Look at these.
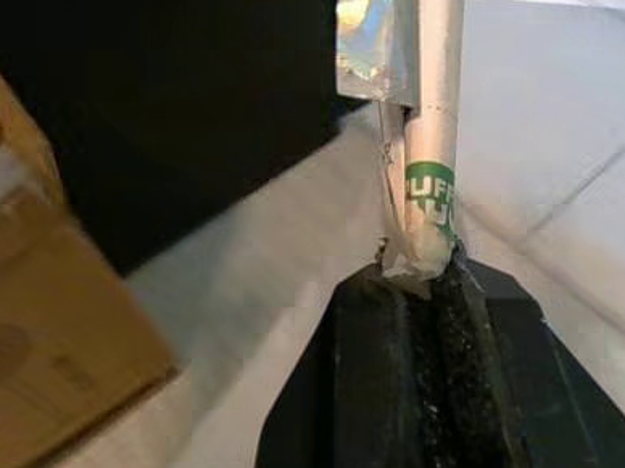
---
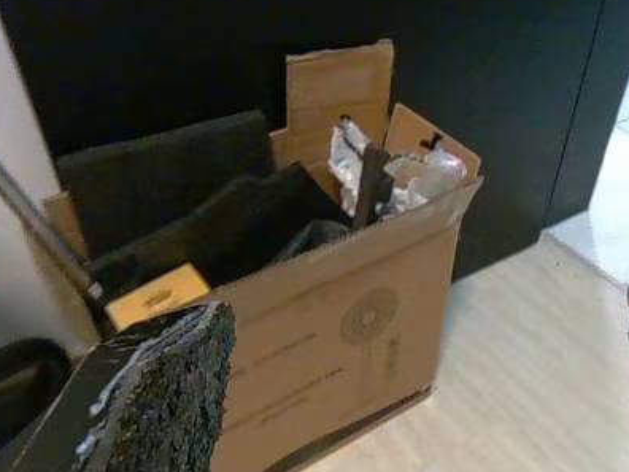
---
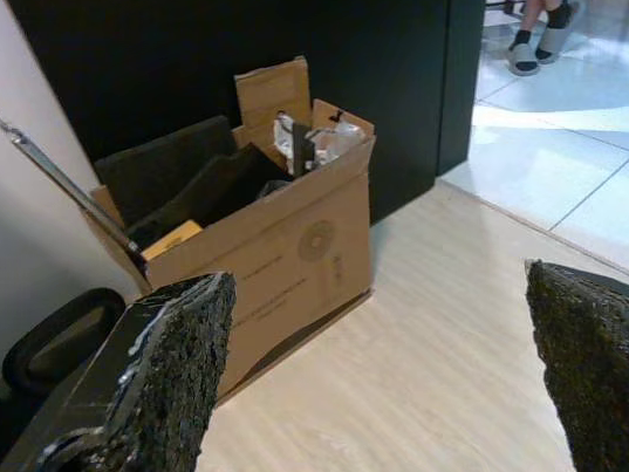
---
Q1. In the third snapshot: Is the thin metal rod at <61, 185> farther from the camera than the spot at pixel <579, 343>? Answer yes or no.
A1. yes

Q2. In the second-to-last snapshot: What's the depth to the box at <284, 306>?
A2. 25.6 inches or so.

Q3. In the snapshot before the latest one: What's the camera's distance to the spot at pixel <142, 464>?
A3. I'd say 2.8 inches.

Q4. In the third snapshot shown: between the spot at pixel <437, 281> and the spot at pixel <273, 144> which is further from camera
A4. the spot at pixel <437, 281>

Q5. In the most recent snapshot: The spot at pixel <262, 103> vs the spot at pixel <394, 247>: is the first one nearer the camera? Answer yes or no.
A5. yes

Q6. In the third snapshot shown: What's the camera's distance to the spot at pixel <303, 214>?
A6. Estimated at 30.7 inches.

